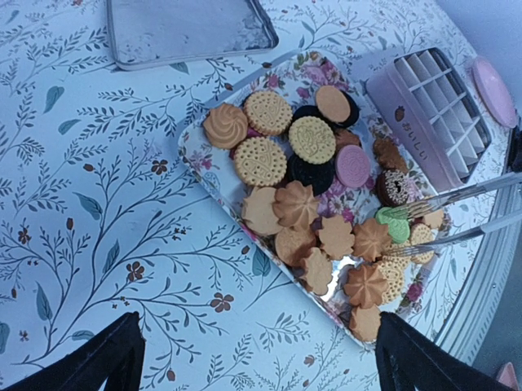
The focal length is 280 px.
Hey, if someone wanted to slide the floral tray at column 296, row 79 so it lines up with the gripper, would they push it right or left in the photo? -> left
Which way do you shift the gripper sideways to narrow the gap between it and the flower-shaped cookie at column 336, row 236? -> right
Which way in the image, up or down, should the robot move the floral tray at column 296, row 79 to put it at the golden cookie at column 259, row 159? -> down
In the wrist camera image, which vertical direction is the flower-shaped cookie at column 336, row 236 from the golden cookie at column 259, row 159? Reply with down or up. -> down
